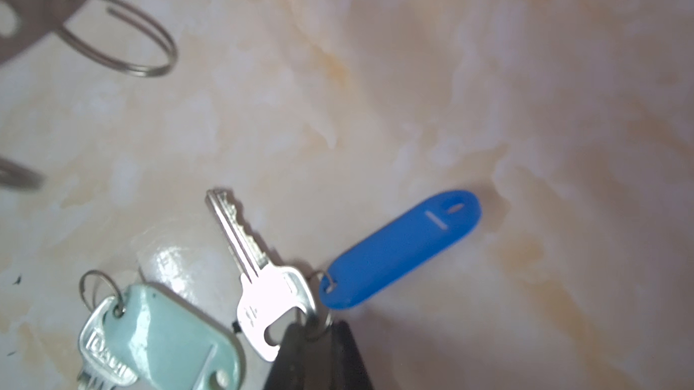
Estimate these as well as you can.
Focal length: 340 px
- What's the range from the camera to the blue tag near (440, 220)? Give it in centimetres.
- 9.8 cm
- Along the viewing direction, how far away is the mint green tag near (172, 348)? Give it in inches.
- 4.2 in
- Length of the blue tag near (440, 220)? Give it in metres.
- 0.054 m
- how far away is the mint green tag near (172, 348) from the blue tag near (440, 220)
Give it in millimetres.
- 90 mm
